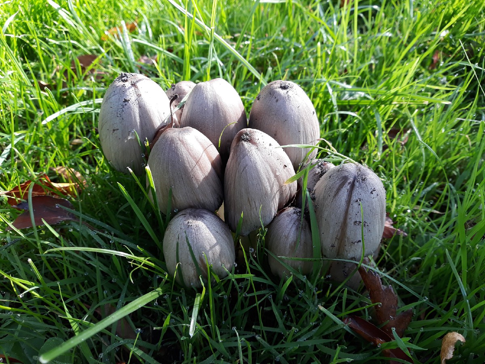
The mushroom cluster seen at (239, 176) is how far from the fallen brown leaf seen at (385, 303)? Roughly is fine. Answer in a sentence. From the fallen brown leaf seen at (385, 303) to the mushroom cluster seen at (239, 176) it is 4 in.
please estimate depth for the grey mushroom cap seen at (256, 180)
Roughly is fine. Answer in a sentence. The camera sees the grey mushroom cap seen at (256, 180) at a depth of 11 in.
Let me check the distance from the grey mushroom cap seen at (256, 180) to the point at (131, 113). Roughly is fine. Answer in a sentence. The point at (131, 113) lies at a distance from the grey mushroom cap seen at (256, 180) of about 3 in.
What depth would a depth sensor at the camera report for the fallen brown leaf seen at (385, 303)? Roughly is fine. Answer in a sentence. The fallen brown leaf seen at (385, 303) sits 11 in from the camera.
